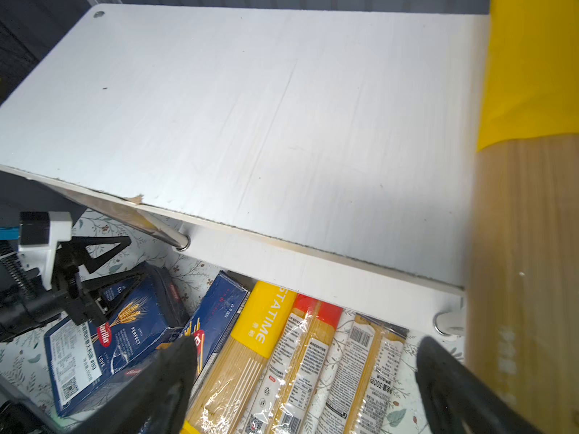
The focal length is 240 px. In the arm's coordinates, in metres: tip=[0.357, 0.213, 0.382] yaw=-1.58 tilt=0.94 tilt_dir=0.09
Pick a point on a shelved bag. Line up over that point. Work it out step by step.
Shelved bag: at (573, 206)
Going straight down, the gripper lands at: (331, 343)
Offset right in the picture ≈ 0.109 m
Offset up in the picture ≈ 0.048 m
Picture right, in the arm's axes = (cos(yaw), sin(yaw)) = (cos(-1.58), sin(-1.58)) = (-0.009, -1.000)
Picture up, in the arm's axes = (-sin(yaw), cos(yaw)) = (1.000, -0.009)
Move = offset right × picture right + offset up × picture up = 0.109 × (-0.009, -1.000) + 0.048 × (1.000, -0.009) = (0.047, -0.109) m
Goal = tip + move = (0.357, 0.213) + (0.047, -0.109) = (0.404, 0.104) m
Distance to move = √(0.047² + (-0.109)²) = 0.119 m
Lined up before the move (within 0.02 m)? 0.119 ≥ 0.02, so no
